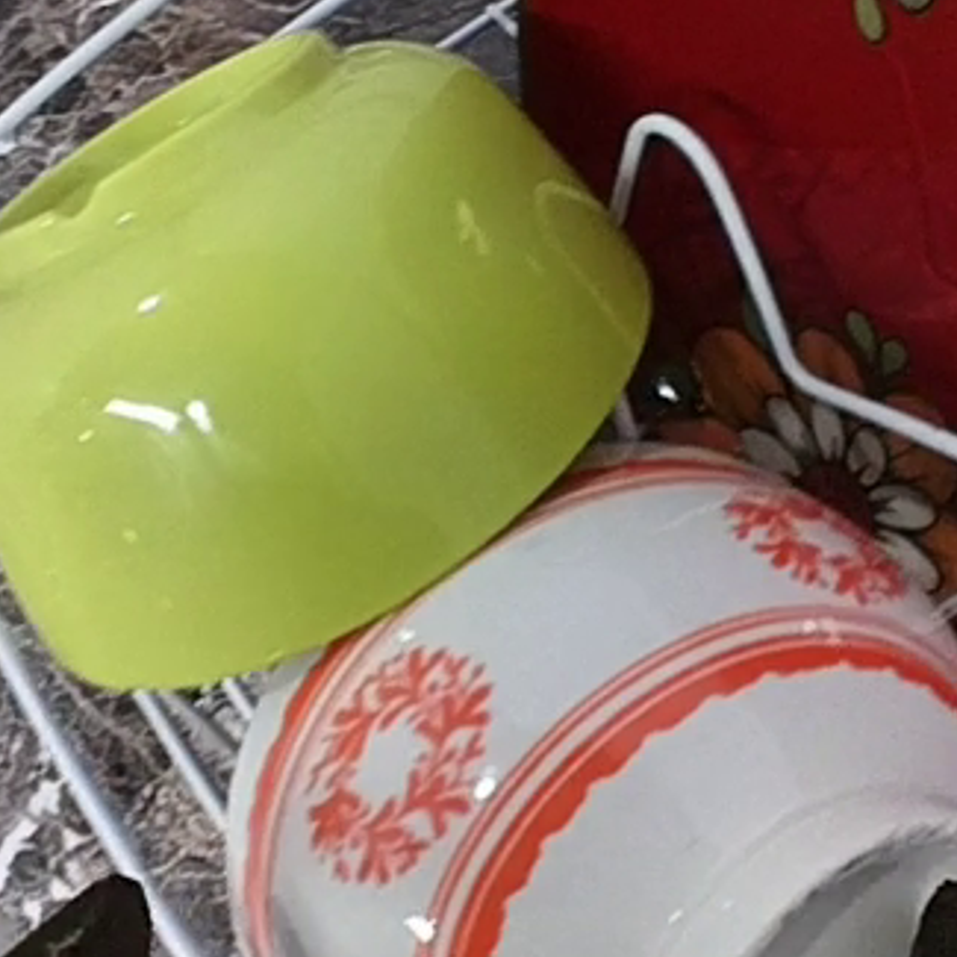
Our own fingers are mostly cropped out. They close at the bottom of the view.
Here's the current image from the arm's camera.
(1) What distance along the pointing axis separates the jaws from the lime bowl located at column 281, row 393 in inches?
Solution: 1.4 inches
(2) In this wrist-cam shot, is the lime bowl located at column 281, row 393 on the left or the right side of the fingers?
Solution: Left
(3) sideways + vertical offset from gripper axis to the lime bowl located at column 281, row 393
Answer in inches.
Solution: Left: 1.1 inches / up: 1.8 inches
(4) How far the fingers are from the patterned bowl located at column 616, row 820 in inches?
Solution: 0.7 inches
